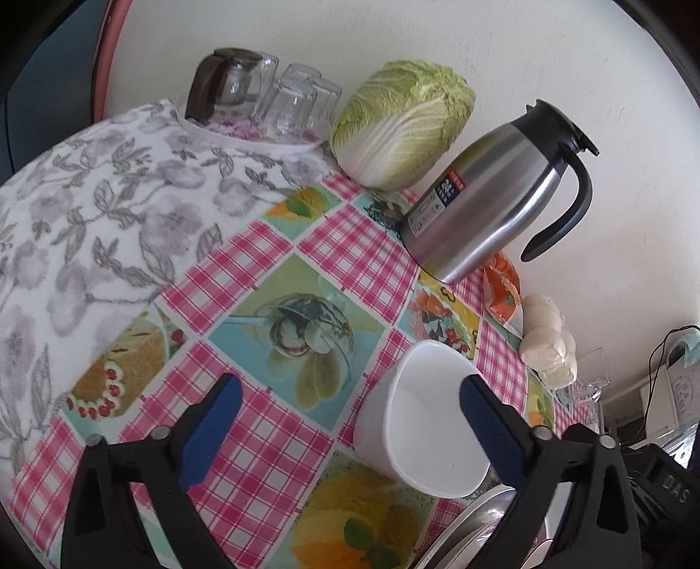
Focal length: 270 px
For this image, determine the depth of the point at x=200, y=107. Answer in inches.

~9.6 in

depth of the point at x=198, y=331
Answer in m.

~0.169 m

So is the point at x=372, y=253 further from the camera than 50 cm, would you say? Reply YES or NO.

NO

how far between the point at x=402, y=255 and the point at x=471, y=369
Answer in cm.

~17.9 cm

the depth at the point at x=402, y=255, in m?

~0.331 m

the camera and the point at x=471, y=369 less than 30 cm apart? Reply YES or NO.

YES

